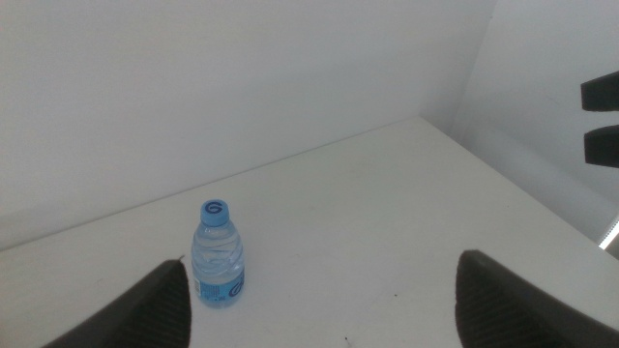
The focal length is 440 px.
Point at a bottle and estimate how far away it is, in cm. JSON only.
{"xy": [218, 261], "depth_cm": 52.9}
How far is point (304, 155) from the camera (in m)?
0.852
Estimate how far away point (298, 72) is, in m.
0.737
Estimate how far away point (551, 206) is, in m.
0.931
